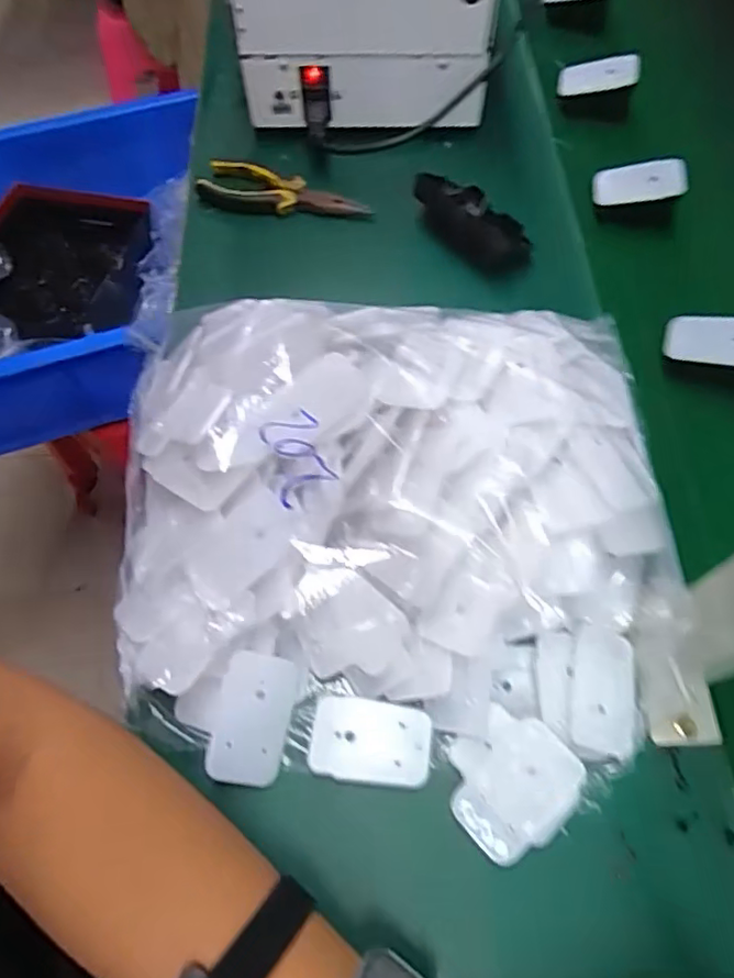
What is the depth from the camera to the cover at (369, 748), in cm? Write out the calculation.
Edges: (309, 741), (432, 740)
Real size across the line of sight: about 7.0 cm
Size in the image = sqrt((432 - 309)^2 + (741 - 740)^2) = 123 px
Focal length: about 630 px
Distance from the camera = focal length * real size / size in the image = 630 * 7.0 / 123 = 35.9 cm
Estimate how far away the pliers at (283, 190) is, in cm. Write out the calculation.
Edges: (197, 192), (368, 206)
Real size across the line of sight: about 15.3 cm
Size in the image = sqrt((368 - 197)^2 + (206 - 192)^2) = 172 px
Distance from the camera = focal length * real size / size in the image = 630 * 15.3 / 172 = 56.0 cm
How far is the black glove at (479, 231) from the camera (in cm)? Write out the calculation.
Edges: (415, 176), (523, 269)
Real size across the line of sight: about 12.0 cm
Size in the image = sqrt((523 - 415)^2 + (269 - 176)^2) = 143 px
Distance from the camera = focal length * real size / size in the image = 630 * 12.0 / 143 = 52.9 cm
